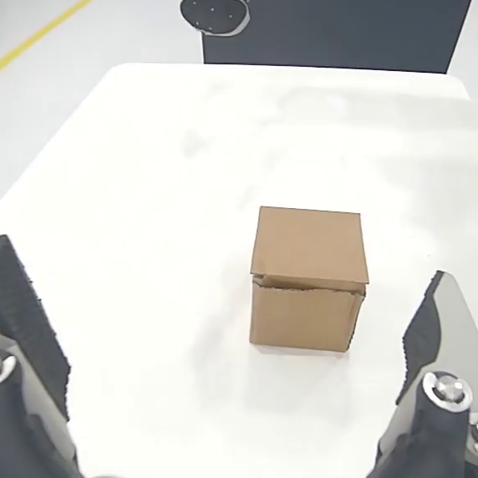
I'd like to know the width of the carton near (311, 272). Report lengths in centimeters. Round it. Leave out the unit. 8
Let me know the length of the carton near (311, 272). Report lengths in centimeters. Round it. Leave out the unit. 11
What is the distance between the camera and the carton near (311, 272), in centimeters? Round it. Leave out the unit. 27
